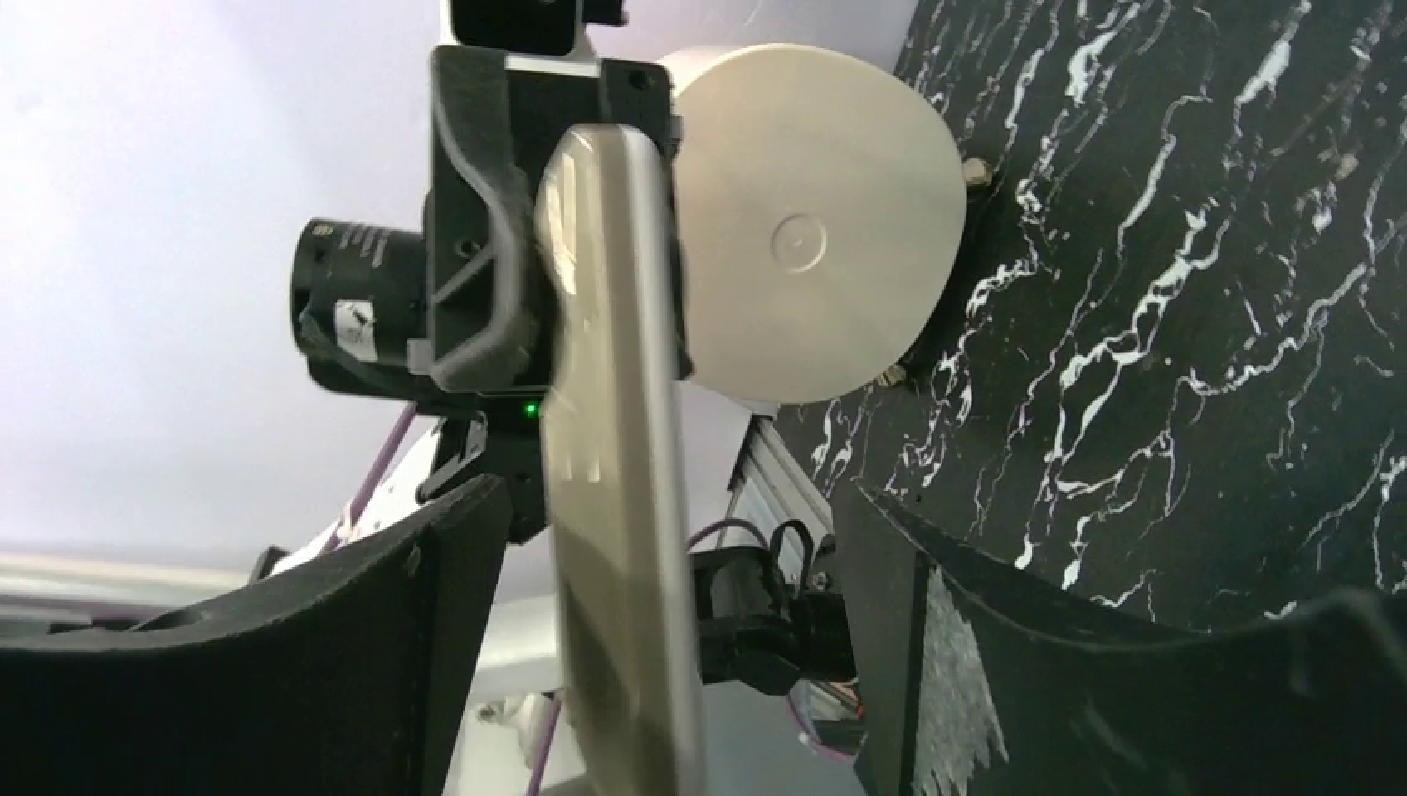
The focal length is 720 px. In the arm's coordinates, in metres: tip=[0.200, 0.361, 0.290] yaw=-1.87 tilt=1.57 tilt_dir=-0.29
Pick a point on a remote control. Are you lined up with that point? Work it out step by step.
Remote control: pixel (619, 431)
Going straight down, the gripper lands at: (666, 490)
Offset right in the image ≈ 0.023 m, ignoring height (the point only appears left of the landing spot because of the viewpoint)
Offset up in the image ≈ -0.006 m, ignoring height (the point only appears above the landing spot because of the viewpoint)
Image right, in the arm's axes = (cos(yaw), sin(yaw)) = (cos(-1.87), sin(-1.87)) = (-0.295, -0.956)
Image up, in the arm's axes = (-sin(yaw), cos(yaw)) = (0.956, -0.295)
Move = offset right * image right + offset up * image up = 0.023 * (-0.295, -0.956) + (-0.006) * (0.956, -0.295) = (-0.013, -0.020) m
Goal = tip + move = (0.200, 0.361) + (-0.013, -0.020) = (0.187, 0.341) m
Length of the move = sqrt((-0.013)^2 + (-0.020)^2) = 0.024 m
Lined up (within 0.02 m)? 0.024 >= 0.02, so no
